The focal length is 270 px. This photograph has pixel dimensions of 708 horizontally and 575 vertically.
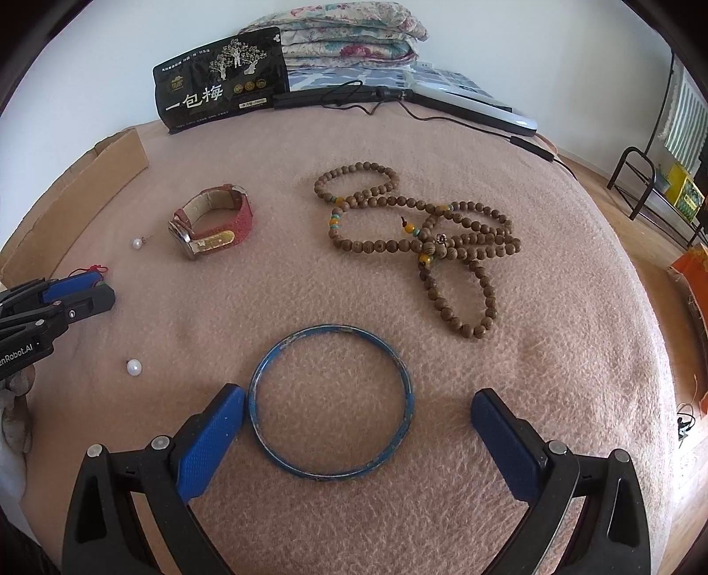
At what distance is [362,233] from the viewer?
0.161 meters

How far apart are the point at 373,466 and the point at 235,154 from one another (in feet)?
0.986

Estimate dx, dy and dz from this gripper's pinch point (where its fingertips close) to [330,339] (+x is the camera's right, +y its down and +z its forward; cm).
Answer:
(-1.3, -2.2, -0.5)

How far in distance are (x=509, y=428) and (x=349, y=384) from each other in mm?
67

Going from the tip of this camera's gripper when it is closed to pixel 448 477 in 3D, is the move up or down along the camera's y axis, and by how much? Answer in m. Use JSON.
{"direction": "down", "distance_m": 0.032}

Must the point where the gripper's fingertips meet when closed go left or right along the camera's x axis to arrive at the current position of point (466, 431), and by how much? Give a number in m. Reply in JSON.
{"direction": "right", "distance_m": 0.046}

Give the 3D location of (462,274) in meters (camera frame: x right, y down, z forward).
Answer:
(0.059, -0.018, 0.144)

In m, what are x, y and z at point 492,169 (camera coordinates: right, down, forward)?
(0.138, -0.139, 0.225)

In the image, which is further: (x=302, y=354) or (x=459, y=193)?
(x=459, y=193)

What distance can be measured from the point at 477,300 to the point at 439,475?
0.293ft

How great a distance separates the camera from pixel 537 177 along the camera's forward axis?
0.754ft

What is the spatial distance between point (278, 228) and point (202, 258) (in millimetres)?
53

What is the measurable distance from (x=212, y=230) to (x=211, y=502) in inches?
5.58

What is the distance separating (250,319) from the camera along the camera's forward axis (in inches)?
5.09

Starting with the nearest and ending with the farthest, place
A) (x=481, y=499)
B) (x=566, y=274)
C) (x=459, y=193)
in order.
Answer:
(x=481, y=499)
(x=566, y=274)
(x=459, y=193)

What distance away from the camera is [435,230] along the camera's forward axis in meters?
0.164

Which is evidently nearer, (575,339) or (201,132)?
(575,339)

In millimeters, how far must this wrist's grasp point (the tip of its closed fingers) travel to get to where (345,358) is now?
18

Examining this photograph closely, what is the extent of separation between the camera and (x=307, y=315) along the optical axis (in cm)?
13.1

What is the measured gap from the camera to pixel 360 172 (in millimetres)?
204

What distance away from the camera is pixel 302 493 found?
0.087 meters

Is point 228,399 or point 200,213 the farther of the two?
point 200,213

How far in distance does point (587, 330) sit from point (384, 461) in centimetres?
14.7

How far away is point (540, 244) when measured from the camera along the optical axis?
165 mm

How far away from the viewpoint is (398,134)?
262mm

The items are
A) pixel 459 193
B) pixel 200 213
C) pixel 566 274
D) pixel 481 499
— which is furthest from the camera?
pixel 459 193

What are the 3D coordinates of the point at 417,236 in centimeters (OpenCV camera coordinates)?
(3.5, -4.1, 15.1)
